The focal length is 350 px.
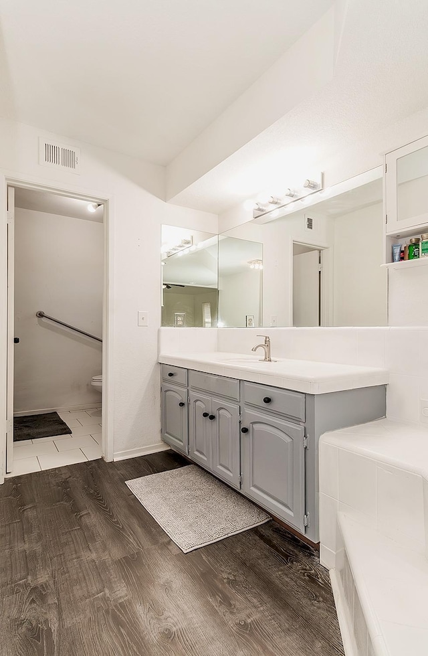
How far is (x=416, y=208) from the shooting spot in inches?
66.6

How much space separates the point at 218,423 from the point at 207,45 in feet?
6.77

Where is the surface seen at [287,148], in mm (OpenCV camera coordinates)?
(445, -1077, 2111)

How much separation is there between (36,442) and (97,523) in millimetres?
1638

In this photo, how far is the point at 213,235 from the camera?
3350 millimetres

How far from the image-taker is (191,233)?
3227 millimetres

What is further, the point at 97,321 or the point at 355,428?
the point at 97,321

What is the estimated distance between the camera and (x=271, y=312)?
8.89ft

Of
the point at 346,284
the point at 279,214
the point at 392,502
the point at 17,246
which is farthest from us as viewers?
the point at 17,246

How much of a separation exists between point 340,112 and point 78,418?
150 inches

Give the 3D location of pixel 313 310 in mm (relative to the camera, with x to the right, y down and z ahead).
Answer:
(659, -112, 2311)

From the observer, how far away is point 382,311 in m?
1.91

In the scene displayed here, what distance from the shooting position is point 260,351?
9.13 feet

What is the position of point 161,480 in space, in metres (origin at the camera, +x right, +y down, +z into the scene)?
(-0.36, 1.04, 2.39)

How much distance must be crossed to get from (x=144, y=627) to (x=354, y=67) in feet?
7.58

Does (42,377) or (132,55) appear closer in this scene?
(132,55)

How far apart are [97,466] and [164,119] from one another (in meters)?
2.53

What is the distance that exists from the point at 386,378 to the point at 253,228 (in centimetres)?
164

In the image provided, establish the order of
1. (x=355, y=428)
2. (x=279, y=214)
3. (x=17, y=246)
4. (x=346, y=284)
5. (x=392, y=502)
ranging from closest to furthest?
(x=392, y=502)
(x=355, y=428)
(x=346, y=284)
(x=279, y=214)
(x=17, y=246)

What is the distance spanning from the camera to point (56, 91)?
2107mm

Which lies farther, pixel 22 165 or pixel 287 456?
pixel 22 165

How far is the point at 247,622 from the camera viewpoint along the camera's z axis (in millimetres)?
1248

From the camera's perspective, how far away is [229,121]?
7.26ft
